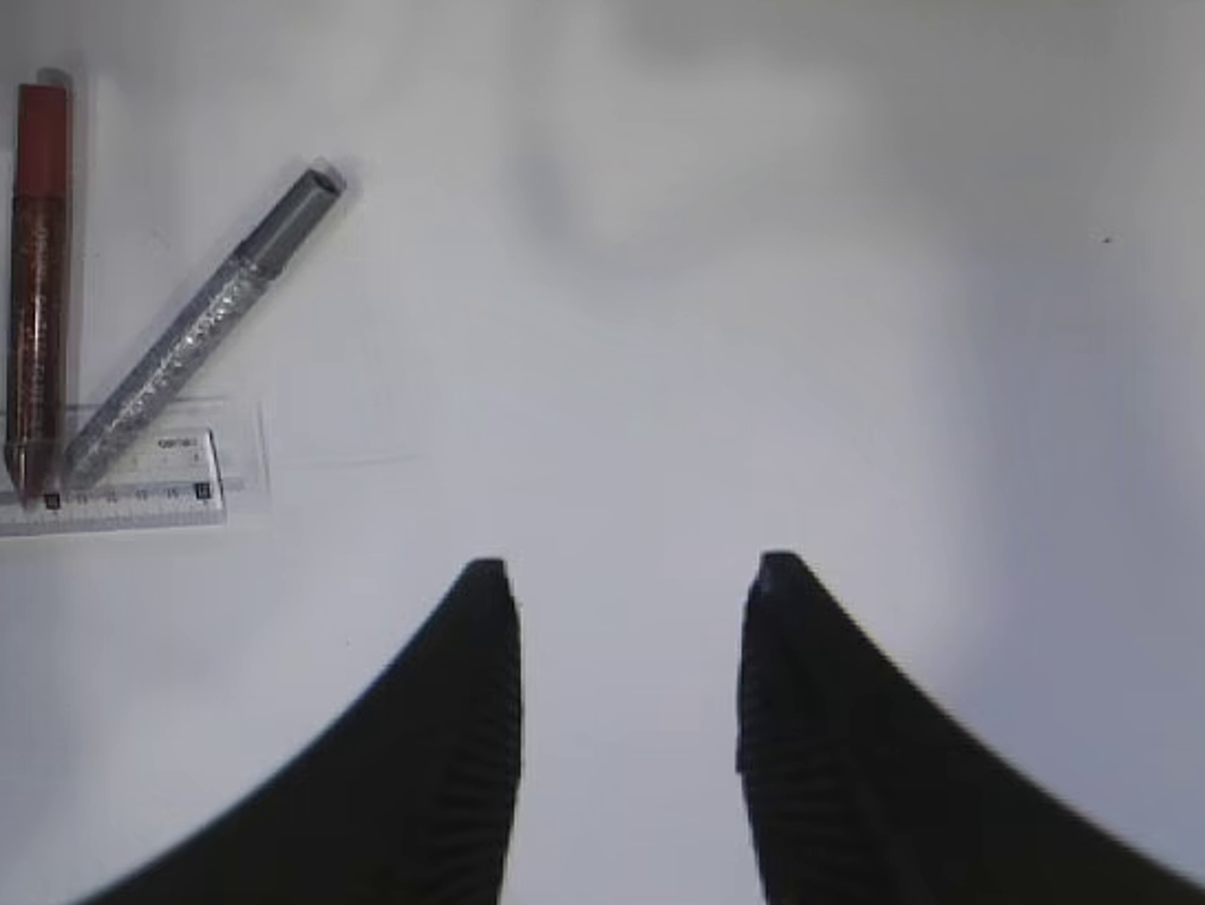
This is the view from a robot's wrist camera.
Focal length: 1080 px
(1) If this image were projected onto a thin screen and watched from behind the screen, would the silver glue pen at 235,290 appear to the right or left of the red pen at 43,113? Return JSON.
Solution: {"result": "left"}
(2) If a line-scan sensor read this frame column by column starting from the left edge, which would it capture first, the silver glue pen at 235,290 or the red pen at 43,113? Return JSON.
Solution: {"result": "the red pen"}
